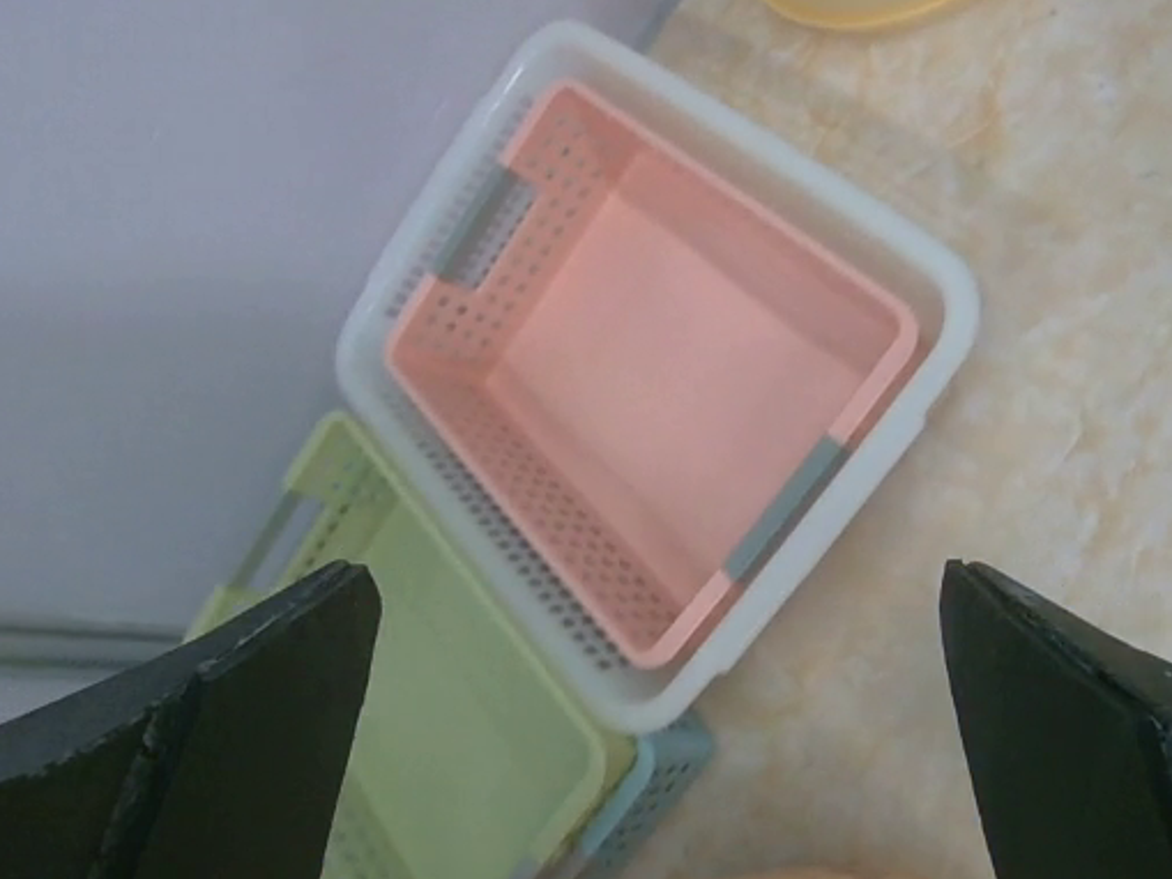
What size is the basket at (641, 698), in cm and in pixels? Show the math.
True span ≈ 26.4 cm
Edges: (475, 567), (790, 147)
Apparent span = √((790 - 475)² + (567 - 147)²) = 525 px
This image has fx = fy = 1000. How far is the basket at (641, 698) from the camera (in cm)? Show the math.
Distance = focal length · true span / apparent span = 1000 · 26.4 / 525 = 50.3 cm
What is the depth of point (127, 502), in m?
0.666
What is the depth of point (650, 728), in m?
0.449
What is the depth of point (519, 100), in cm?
59.3
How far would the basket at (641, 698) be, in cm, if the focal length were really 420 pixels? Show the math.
Distance = focal length · true span / apparent span = 420 · 26.4 / 525 = 21.1 cm
